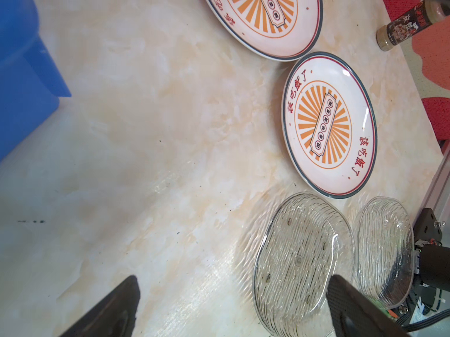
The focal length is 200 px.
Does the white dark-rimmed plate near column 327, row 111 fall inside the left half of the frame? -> no
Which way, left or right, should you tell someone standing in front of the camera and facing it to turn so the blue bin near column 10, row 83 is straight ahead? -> right
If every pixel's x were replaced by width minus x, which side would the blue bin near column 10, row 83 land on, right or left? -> right
